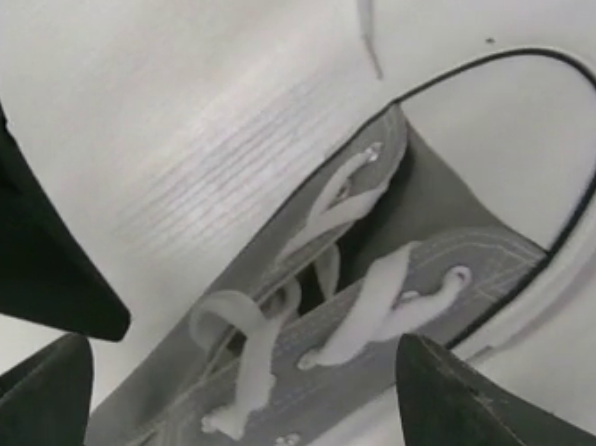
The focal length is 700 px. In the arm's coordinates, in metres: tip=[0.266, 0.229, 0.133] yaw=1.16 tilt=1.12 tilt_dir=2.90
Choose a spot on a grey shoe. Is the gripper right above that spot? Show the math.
Grey shoe: pixel (457, 216)
Spot straight below the gripper: (307, 369)
Gap right in the picture ≈ 0.043 m
Gap up in the picture ≈ 0.046 m
Picture right, in the arm's axes = (cos(yaw), sin(yaw)) = (cos(1.16), sin(1.16)) = (0.399, 0.917)
Picture up, in the arm's axes = (-sin(yaw), cos(yaw)) = (-0.917, 0.399)
Move = gap right · picture right + gap up · picture up = 0.043 · (0.399, 0.917) + 0.046 · (-0.917, 0.399) = (-0.025, 0.058) m
New position = tip + move = (0.266, 0.229) + (-0.025, 0.058) = (0.241, 0.287) m
Length of the move = √((-0.025)² + 0.058²) = 0.063 m
Lined up (within 0.02 m)? 0.063 ≥ 0.02, so no
